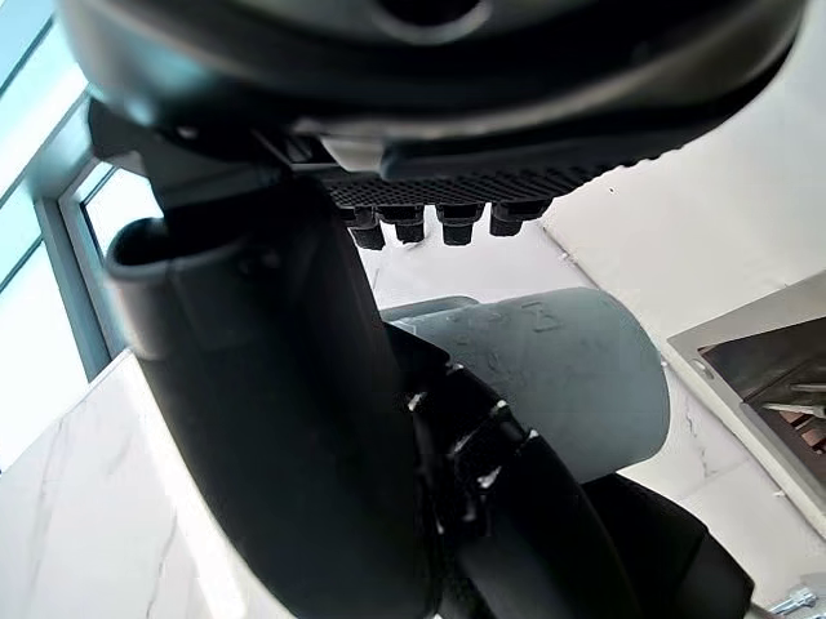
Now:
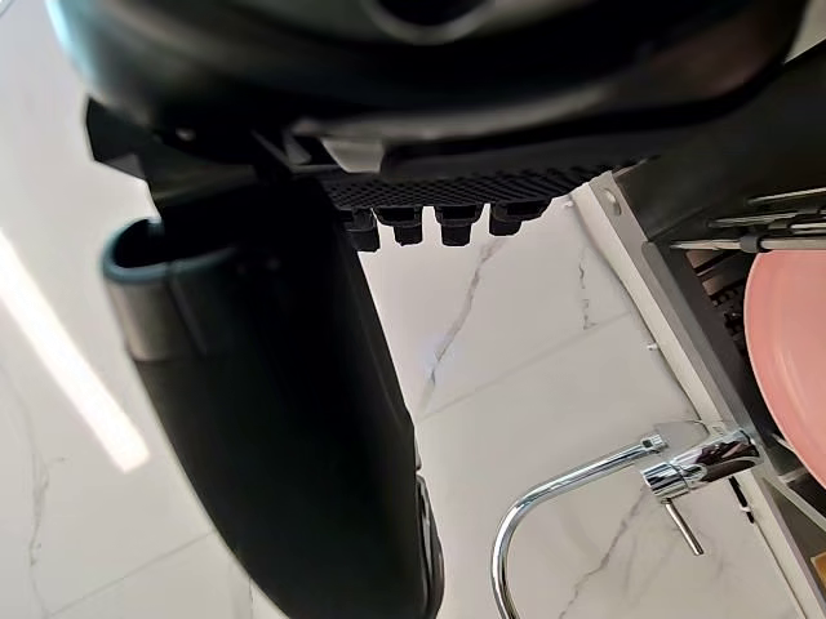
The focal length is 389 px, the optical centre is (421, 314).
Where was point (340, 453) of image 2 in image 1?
on the gripper
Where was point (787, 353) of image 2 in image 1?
out of view
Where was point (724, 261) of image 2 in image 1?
[812, 417]
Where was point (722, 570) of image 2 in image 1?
out of view
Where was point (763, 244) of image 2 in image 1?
[823, 413]
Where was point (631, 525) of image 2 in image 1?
out of view
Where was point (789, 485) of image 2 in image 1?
out of view
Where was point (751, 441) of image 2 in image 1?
out of view
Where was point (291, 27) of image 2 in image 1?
on the gripper
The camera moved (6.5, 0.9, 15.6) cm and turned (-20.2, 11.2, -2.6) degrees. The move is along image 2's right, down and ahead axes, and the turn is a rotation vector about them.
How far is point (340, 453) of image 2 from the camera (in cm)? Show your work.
Match in image 1: it moves with the camera, so can't triangulate
Estimated depth ~ 5.6 cm
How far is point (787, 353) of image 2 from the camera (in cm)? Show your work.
Match in image 1: out of view, so can't triangulate
Estimated depth ~ 27.4 cm
